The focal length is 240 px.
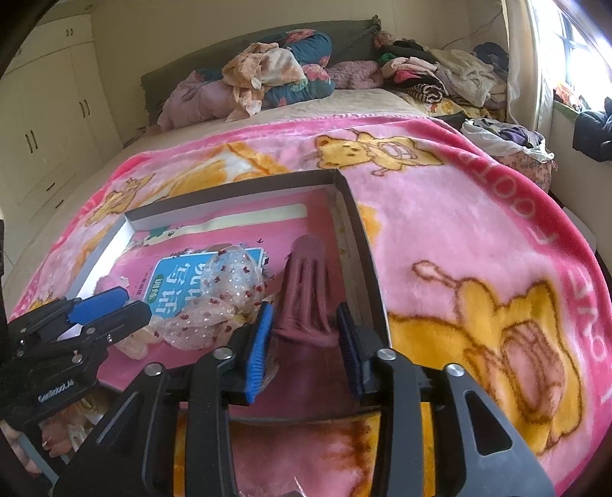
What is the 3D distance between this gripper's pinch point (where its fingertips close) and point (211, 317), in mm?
57

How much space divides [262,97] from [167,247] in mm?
971

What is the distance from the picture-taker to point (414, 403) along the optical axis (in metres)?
0.051

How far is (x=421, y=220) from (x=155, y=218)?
0.328 metres

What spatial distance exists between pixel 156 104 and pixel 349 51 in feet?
5.766

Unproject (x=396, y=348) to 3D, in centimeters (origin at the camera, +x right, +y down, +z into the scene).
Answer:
(5.9, 6.2, 13.2)

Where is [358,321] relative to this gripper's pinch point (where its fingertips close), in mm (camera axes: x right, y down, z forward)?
(34, 9, 15)

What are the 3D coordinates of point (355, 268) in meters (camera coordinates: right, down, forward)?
(0.037, 0.013, 0.169)

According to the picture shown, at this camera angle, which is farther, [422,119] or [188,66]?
[188,66]

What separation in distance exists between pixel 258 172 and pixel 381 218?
227 millimetres

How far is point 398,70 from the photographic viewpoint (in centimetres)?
101.6

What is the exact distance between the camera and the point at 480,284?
15.1 cm

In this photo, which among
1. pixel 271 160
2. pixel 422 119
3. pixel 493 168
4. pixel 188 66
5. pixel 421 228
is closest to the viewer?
pixel 421 228

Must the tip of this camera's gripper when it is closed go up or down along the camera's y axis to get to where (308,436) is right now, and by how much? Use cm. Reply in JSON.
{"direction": "down", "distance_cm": 6.4}

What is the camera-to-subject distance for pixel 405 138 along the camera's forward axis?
15.76 inches

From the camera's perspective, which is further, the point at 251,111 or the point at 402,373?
the point at 251,111

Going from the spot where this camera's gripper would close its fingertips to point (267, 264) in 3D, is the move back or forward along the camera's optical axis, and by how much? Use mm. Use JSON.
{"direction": "forward", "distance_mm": 71}

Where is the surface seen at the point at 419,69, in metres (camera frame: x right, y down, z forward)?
(0.676, -1.069, 0.948)

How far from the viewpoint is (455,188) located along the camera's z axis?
25.1 cm

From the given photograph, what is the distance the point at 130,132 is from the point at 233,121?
2181 mm

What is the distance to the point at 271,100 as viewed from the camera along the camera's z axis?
0.916 metres

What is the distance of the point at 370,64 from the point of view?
114.5cm

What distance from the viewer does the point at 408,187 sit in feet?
0.867

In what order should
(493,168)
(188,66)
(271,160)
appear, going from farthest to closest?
(188,66), (271,160), (493,168)

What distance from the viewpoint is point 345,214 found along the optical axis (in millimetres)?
211

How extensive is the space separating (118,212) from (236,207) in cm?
32.0
